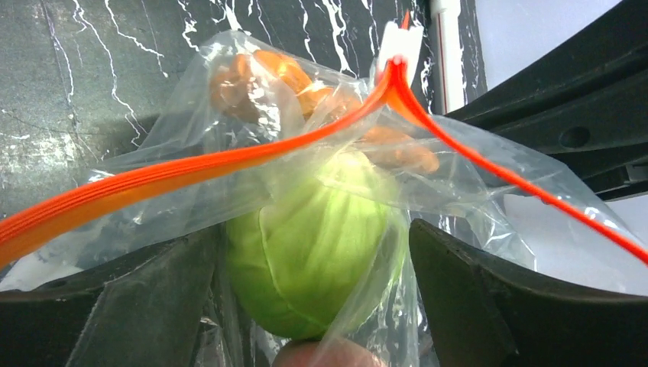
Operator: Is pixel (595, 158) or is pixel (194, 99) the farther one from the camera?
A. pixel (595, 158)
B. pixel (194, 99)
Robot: B
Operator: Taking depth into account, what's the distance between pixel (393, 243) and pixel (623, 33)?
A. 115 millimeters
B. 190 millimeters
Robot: A
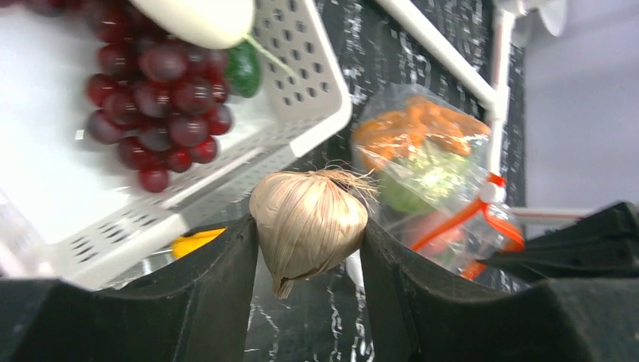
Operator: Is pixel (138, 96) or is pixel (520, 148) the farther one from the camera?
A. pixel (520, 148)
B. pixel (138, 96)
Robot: A
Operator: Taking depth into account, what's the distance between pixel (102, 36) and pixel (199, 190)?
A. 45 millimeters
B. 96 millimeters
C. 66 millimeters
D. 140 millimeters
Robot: B
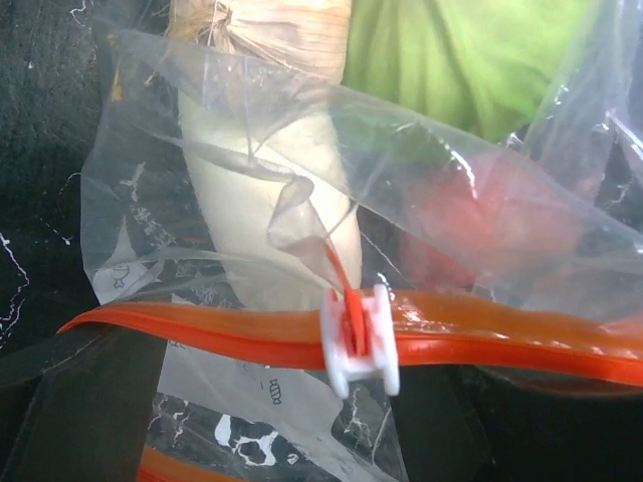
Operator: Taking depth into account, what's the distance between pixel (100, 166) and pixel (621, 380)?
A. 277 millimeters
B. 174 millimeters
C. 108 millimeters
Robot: B
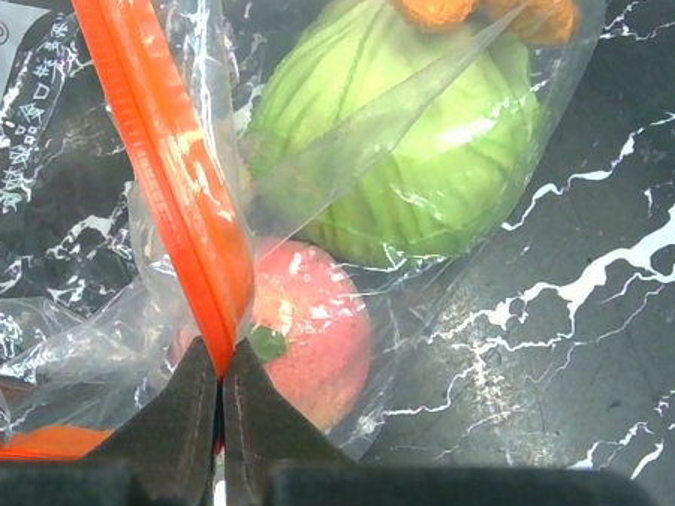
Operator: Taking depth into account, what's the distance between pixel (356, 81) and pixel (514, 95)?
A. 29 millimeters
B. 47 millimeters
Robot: B
